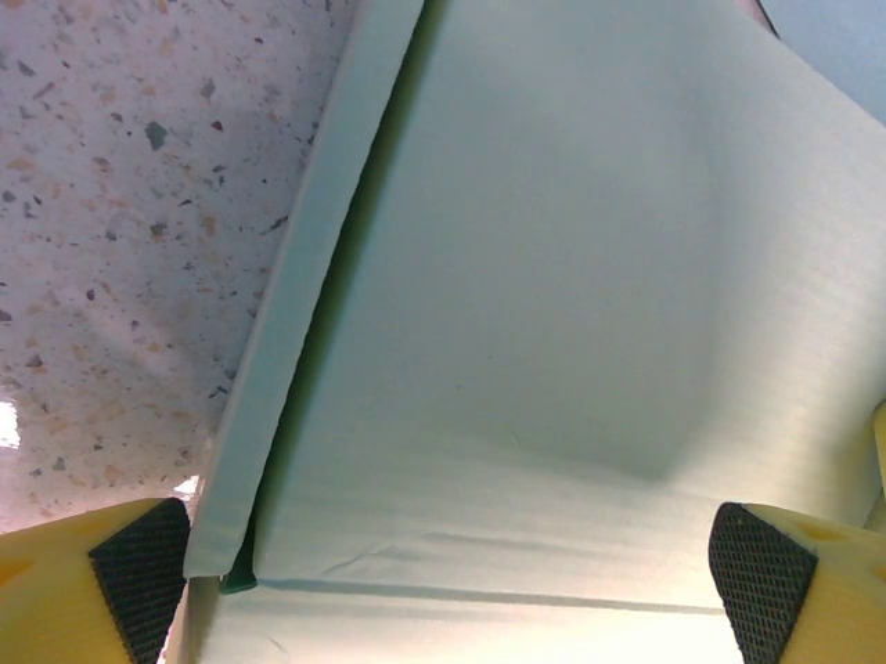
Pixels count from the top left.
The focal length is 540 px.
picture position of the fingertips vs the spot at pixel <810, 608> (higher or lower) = Higher.
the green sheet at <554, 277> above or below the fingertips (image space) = Above.
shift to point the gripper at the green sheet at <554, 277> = Right 2cm, then up 3cm.
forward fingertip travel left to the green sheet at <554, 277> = 5cm.
